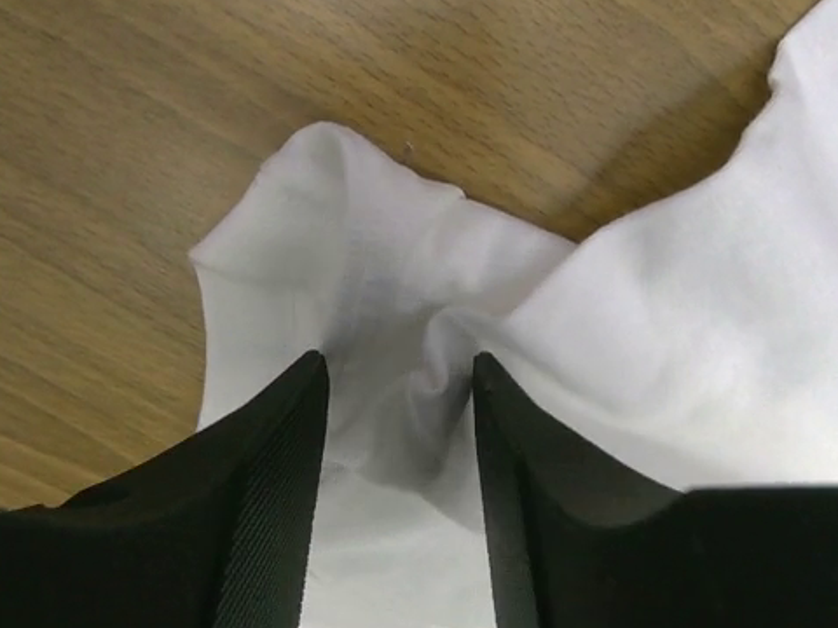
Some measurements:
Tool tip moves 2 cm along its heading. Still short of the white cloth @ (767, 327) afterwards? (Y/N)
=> N
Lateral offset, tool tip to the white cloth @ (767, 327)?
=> right by 8.4 cm
